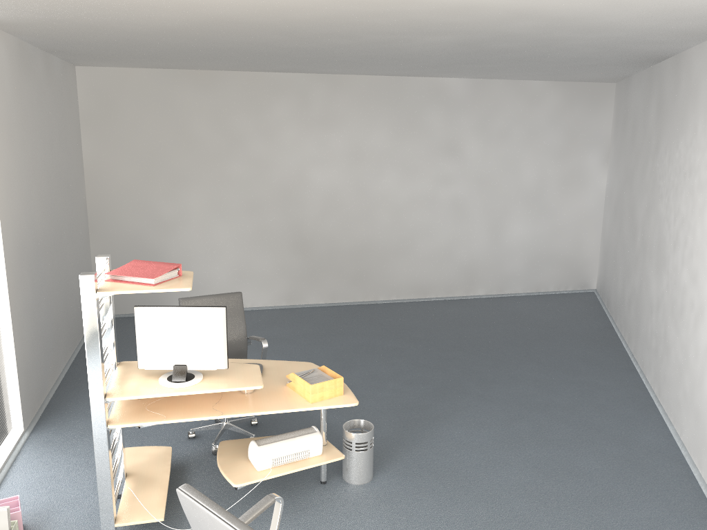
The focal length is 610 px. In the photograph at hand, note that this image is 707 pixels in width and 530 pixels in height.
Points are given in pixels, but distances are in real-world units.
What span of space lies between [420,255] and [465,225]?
2.51 ft

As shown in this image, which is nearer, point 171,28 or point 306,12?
point 306,12

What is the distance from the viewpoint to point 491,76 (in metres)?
7.69

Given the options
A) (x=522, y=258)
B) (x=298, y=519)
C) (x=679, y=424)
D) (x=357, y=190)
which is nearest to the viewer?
(x=298, y=519)

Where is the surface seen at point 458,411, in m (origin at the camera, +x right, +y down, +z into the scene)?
(0.88, 1.23, 5.14)

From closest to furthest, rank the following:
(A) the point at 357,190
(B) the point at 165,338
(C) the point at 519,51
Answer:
(B) the point at 165,338 → (C) the point at 519,51 → (A) the point at 357,190

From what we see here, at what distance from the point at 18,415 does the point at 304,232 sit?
13.6 ft

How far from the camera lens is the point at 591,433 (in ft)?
15.7

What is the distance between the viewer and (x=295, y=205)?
787cm

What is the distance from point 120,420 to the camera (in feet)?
11.0

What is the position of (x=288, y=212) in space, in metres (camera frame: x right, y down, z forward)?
(-0.83, -0.68, 7.87)

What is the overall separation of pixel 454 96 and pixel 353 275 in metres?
2.71

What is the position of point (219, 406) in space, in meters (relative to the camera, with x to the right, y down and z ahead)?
(-0.77, 0.82, 3.54)

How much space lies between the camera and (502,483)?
13.4 feet

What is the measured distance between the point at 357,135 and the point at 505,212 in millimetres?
2382

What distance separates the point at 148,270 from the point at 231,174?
14.4ft

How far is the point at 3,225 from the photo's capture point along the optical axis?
4.37 meters

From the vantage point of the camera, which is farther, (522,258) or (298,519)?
(522,258)

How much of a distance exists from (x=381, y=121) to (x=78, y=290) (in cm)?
416

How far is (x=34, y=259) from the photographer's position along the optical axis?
5080 millimetres

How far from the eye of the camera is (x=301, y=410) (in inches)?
138

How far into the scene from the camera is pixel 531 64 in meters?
6.35

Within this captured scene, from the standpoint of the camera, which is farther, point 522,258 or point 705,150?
point 522,258
